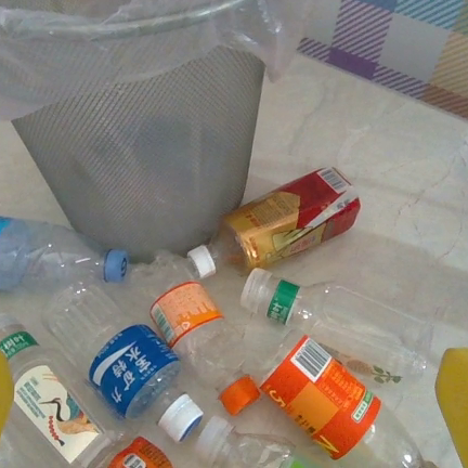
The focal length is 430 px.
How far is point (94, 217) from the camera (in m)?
0.404
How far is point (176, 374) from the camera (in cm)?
34.7
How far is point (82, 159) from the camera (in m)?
0.333
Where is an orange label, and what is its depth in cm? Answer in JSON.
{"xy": [316, 391], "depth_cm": 31.4}
